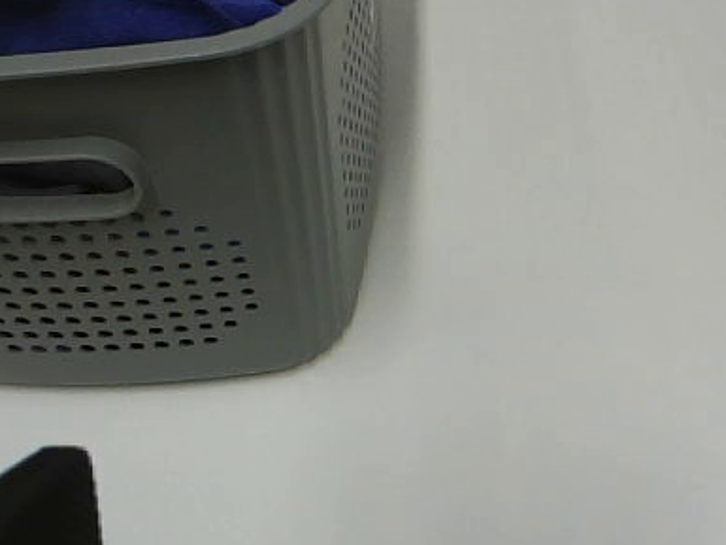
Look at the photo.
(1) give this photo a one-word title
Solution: laundry
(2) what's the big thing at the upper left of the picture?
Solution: it's a grey plastic basket with small holes in its sides.
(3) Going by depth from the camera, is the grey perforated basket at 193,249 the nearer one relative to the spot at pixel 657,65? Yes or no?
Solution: yes
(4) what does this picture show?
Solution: a grey perforated plastic basket with blue fabric inside sits on a plain white surface, with a dark object poking in at the bottom left corner.
